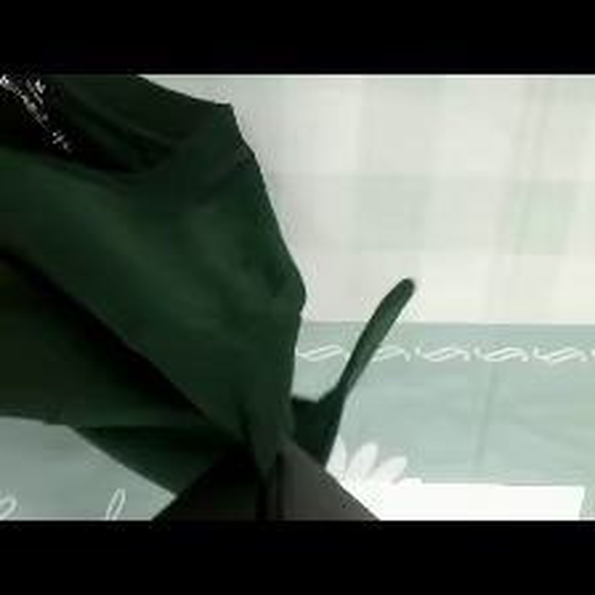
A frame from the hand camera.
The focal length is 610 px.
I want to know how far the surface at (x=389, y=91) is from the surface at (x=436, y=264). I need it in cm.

9.8 cm

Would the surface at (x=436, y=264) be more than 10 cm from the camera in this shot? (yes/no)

Yes

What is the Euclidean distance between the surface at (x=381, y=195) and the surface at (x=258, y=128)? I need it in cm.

7.5 cm

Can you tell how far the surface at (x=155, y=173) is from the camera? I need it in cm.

30.1 cm

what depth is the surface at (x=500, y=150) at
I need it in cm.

32.5 cm

